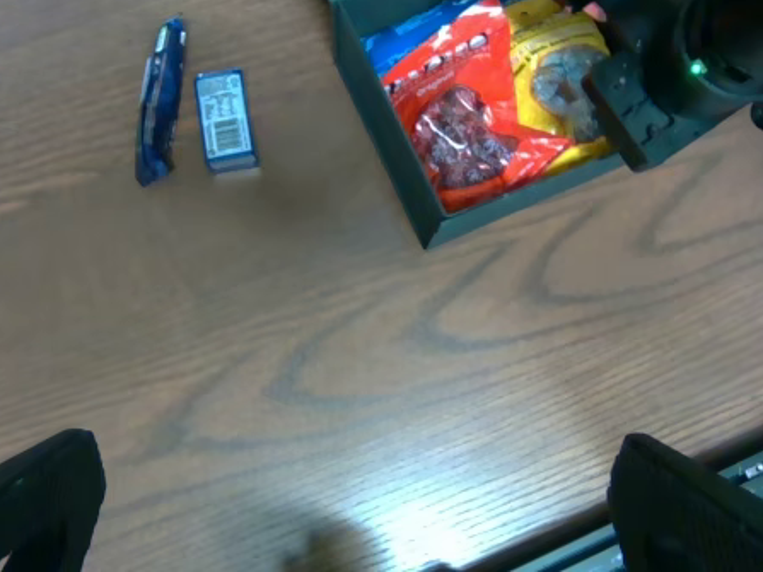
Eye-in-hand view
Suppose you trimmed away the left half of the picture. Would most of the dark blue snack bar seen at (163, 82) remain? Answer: no
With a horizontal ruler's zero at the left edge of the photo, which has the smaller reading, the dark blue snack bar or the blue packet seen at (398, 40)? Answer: the dark blue snack bar
